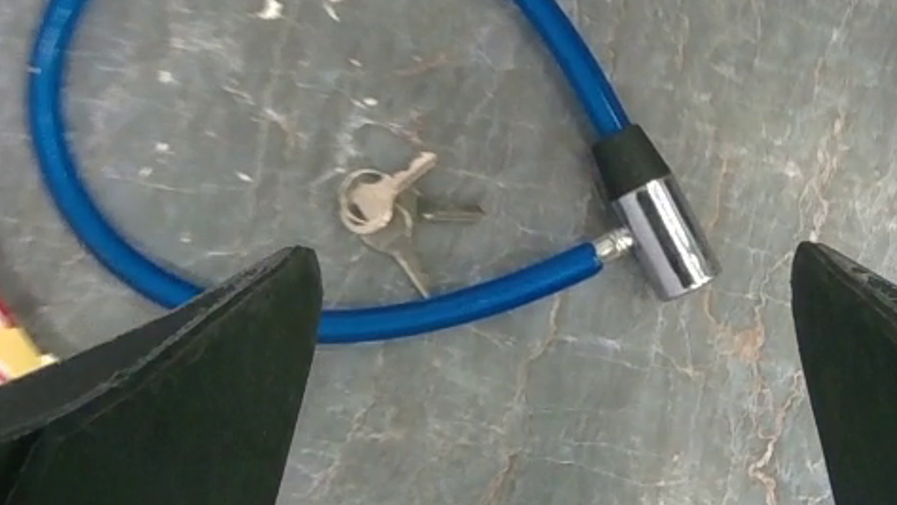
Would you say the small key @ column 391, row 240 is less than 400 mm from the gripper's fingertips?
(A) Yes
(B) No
A
